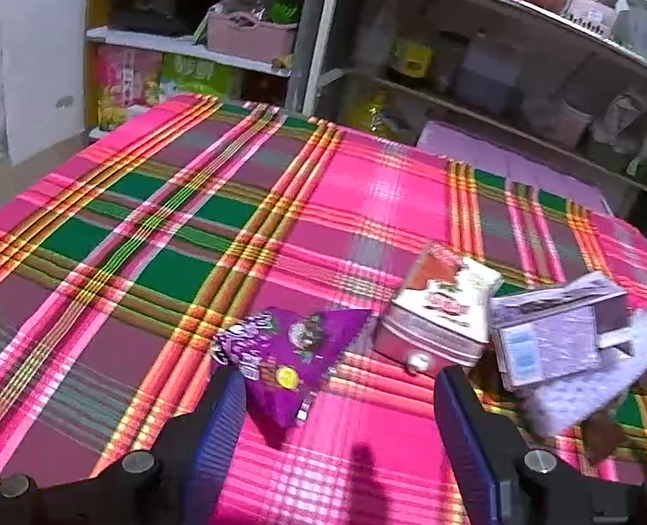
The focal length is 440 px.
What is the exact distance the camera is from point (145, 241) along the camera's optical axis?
26.6 cm

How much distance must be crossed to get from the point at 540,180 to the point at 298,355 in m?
1.040

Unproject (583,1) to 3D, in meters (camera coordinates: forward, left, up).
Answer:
(0.926, -0.724, 0.739)

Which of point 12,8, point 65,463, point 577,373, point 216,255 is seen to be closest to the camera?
point 65,463

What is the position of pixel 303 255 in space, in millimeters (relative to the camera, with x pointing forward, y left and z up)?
(287, 13, 4)

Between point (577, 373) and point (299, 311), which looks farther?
point (299, 311)

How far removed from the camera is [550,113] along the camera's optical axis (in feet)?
3.520

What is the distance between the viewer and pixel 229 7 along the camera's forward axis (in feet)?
3.066

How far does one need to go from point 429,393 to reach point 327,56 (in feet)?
3.211

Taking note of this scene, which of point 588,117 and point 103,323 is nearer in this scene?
point 103,323

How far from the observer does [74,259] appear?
0.239 meters

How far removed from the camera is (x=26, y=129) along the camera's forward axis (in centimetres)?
102.5

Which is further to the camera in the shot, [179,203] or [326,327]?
[179,203]

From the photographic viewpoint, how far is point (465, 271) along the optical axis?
0.251m

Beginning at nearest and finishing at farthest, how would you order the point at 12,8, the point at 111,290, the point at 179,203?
1. the point at 111,290
2. the point at 179,203
3. the point at 12,8

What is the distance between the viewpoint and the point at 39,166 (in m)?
1.115

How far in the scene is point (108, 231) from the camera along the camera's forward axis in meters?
0.265

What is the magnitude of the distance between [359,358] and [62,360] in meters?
0.152

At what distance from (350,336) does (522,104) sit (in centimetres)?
118.0

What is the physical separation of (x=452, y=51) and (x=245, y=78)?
57.9cm

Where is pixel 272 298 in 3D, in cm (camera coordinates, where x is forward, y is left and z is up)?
(25.0, 2.9, -2.0)

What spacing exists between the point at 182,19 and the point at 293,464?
3.980ft

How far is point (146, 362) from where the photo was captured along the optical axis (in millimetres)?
198
